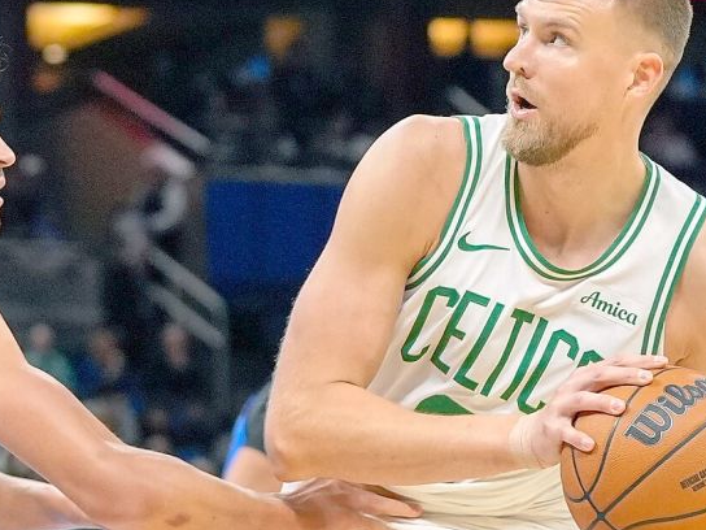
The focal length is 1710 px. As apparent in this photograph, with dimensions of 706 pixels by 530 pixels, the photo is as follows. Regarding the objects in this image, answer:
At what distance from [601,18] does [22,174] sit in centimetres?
1294

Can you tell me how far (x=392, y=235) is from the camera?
11.7ft

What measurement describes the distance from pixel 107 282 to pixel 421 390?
11.8 meters

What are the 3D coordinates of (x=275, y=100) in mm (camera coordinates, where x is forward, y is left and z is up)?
(18592, 841, 1789)

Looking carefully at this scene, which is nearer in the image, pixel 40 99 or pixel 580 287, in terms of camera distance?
pixel 580 287

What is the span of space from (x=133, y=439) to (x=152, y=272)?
3067mm

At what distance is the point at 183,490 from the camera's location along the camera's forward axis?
3461 millimetres

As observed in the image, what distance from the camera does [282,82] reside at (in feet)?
62.3

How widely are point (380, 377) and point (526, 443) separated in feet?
1.97

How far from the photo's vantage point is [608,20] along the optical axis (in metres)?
3.61

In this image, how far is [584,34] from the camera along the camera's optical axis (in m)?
3.59

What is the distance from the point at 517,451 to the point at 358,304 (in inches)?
19.5

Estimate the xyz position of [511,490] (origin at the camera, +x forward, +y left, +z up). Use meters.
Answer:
(3.70, -0.34, -0.48)

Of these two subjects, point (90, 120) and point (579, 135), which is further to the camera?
point (90, 120)

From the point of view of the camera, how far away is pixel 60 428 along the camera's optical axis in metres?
3.32

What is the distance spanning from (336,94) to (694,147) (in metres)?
4.25

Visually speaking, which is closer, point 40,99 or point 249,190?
point 249,190

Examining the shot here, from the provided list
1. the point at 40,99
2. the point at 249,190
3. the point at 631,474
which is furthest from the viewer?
the point at 40,99

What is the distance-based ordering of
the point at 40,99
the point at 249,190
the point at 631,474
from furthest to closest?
the point at 40,99
the point at 249,190
the point at 631,474

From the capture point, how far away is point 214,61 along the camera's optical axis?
66.1ft

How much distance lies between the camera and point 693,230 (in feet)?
12.3

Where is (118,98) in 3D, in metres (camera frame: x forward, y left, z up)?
(18.86, 2.60, 1.85)

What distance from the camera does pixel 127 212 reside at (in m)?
16.7
